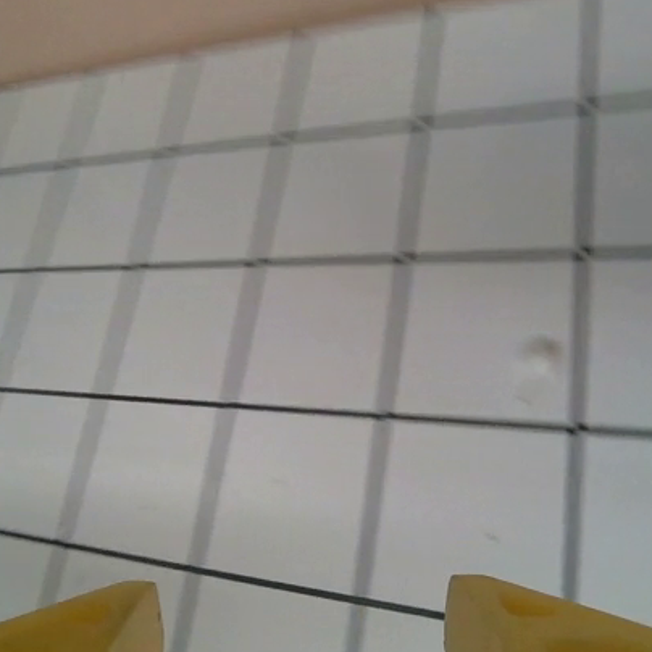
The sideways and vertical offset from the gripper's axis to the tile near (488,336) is 10.8 centimetres to the right and 6.5 centimetres down.
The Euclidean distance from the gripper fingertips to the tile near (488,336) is 28.7 centimetres.
